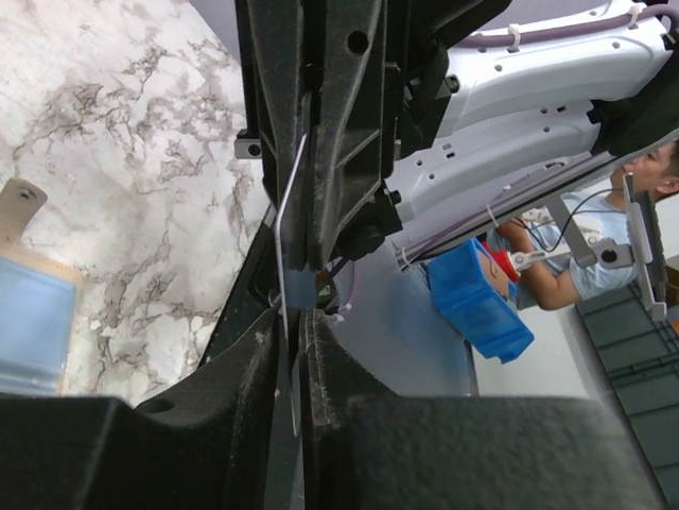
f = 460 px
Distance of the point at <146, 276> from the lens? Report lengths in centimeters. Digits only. 35.4
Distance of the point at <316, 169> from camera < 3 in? nope
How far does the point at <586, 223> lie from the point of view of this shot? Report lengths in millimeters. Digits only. 875
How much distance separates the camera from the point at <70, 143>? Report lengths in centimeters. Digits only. 34.5
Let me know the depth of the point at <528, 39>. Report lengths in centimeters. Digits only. 34.6
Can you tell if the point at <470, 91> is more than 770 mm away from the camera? nope
